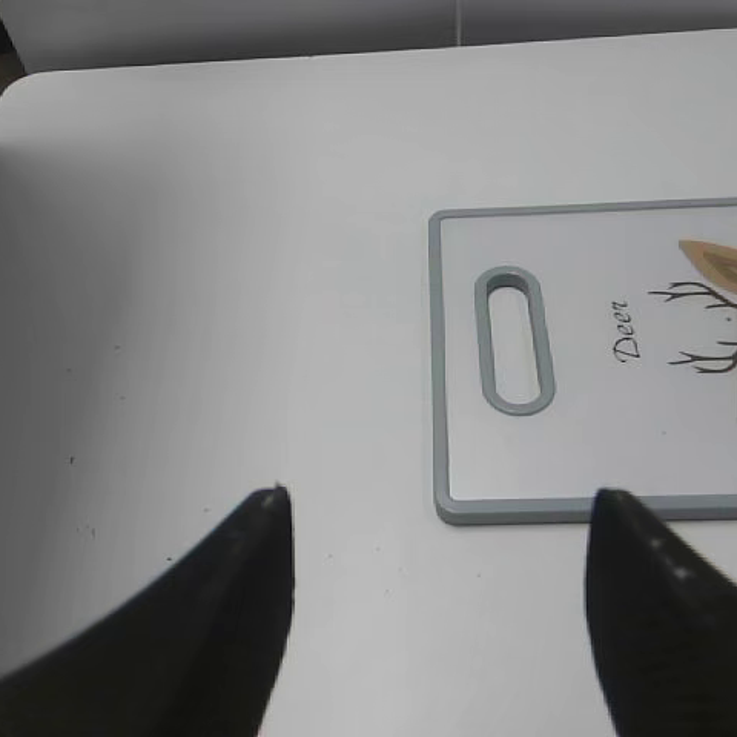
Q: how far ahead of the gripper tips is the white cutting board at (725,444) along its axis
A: Along where the gripper points, the separation between its tips and the white cutting board at (725,444) is 24.8 centimetres.
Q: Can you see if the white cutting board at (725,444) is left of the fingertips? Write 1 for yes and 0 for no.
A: 0
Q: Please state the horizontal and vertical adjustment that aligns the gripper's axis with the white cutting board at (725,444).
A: To center the white cutting board at (725,444) on the tool axis, the gripper moves 15.0 centimetres to the right and 11.2 centimetres down.
